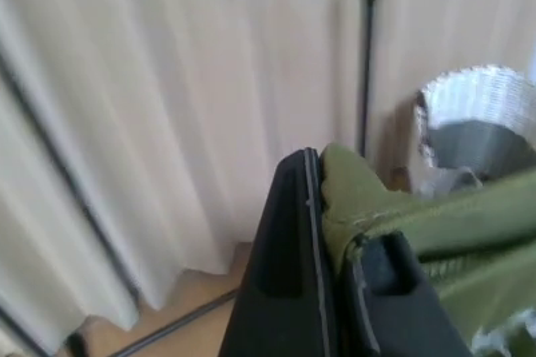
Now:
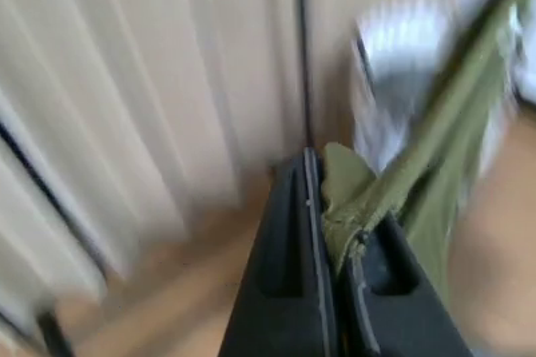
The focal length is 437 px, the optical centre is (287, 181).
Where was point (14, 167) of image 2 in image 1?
[64, 195]
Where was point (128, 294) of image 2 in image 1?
[159, 330]
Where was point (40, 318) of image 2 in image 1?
[70, 343]
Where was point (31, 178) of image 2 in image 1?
[79, 207]
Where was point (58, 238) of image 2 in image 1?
[97, 267]
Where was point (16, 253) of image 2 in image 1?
[56, 276]
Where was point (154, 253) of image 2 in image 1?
[189, 290]
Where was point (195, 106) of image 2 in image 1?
[247, 148]
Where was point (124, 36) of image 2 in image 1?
[185, 77]
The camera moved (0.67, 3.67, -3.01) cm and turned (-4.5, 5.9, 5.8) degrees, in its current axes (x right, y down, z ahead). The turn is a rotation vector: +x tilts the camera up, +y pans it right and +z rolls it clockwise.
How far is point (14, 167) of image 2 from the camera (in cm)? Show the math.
Same point in image 1: (64, 195)
Lens distortion: small
Without the rotation = (64, 195) rotated by (4.5, -5.9, -5.8) degrees = (5, 187)
Disparity in y = 187 - 167 = 20 px
Pixels from centre = 187 - 181 = 6 px
Depth = (focal length * move down - pixels from centre * move ahead) / disparity = (437 * 3.67 - 6 * (-3.01)) / 20 = (1603.79 - (-18.06)) / 20 = 1621.85 / 20 = 81.1 cm
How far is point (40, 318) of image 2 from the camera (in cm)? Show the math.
Same point in image 1: (70, 343)
Lens distortion: small
Without the rotation = (70, 343) rotated by (4.5, -5.9, -5.8) degrees = (35, 337)
Disparity in y = 337 - 318 = 19 px
Pixels from centre = 337 - 181 = 156 px
Depth = (focal length * move down - pixels from centre * move ahead) / disparity = (437 * 3.67 - 156 * (-3.01)) / 19 = (1603.79 - (-469.56)) / 19 = 2073.35 / 19 = 109.1 cm
